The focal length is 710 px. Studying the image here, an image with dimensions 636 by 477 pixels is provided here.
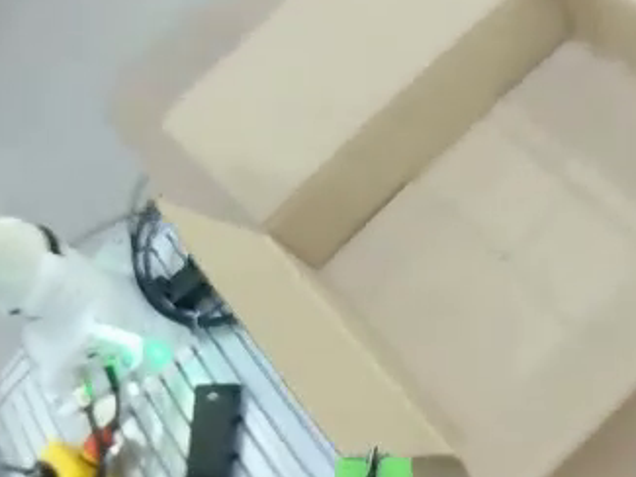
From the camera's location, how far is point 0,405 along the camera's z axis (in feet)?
3.323

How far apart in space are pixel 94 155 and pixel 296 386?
6.900 feet

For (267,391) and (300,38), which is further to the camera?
(267,391)

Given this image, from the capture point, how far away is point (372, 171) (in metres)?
0.622

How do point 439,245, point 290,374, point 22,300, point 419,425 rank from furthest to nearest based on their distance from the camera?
point 22,300 > point 439,245 > point 419,425 > point 290,374

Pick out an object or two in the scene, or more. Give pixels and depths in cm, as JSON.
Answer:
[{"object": "box", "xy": [533, 206], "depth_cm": 59.7}]

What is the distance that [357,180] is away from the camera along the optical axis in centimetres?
61.8

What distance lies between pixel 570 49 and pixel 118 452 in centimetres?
72.3

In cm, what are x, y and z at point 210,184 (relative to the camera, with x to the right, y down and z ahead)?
(-11.9, -6.0, 77.9)

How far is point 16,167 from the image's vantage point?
2.521 meters

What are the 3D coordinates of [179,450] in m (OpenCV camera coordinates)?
(-0.172, 0.257, 0.831)

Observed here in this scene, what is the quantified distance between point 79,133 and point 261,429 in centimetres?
189.2

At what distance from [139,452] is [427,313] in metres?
0.462

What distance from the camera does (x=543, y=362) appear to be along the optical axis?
53.6cm

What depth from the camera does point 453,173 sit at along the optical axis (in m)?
0.646

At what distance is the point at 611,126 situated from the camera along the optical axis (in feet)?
1.950

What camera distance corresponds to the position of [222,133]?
0.560 meters

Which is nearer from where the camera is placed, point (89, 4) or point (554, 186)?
point (554, 186)
